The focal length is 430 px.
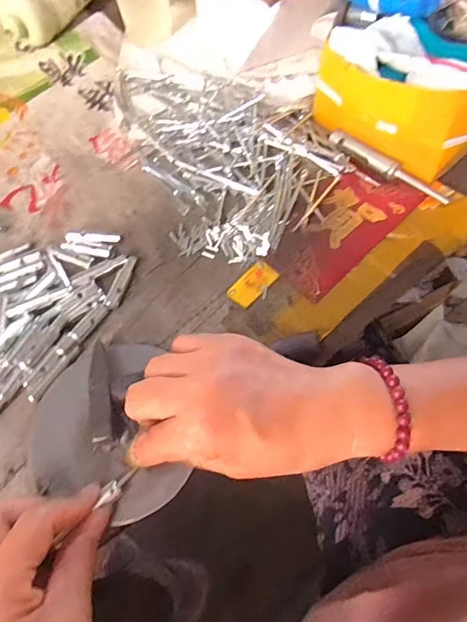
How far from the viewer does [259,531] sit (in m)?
0.78

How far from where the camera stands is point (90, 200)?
1.450ft

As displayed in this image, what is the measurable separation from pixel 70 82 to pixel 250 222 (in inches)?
12.31

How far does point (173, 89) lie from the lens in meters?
0.49

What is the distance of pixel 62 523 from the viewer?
10.46 inches

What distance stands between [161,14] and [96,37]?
91mm

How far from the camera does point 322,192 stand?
0.41 metres

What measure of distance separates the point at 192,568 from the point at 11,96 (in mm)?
767

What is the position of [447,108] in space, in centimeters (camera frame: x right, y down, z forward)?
(17.6, -16.7, 34.4)

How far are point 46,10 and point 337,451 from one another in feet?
1.96

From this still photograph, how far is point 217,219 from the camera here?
0.41m

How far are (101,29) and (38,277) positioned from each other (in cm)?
37.8

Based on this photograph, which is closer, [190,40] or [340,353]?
[340,353]

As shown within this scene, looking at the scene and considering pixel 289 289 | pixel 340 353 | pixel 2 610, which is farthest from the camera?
pixel 340 353

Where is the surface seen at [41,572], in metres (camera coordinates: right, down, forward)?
(-0.111, 0.151, 0.262)

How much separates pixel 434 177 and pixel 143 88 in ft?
1.12

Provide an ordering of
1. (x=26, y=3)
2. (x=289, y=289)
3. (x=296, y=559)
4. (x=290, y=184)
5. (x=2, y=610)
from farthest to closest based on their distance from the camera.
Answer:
(x=296, y=559) > (x=26, y=3) > (x=290, y=184) > (x=289, y=289) > (x=2, y=610)

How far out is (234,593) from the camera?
2.475ft

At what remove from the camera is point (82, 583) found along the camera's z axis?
263 millimetres

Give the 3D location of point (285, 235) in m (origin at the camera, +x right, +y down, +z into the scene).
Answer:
(0.048, -0.071, 0.400)

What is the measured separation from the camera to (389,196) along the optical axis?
16.24 inches

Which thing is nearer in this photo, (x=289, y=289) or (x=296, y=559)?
(x=289, y=289)
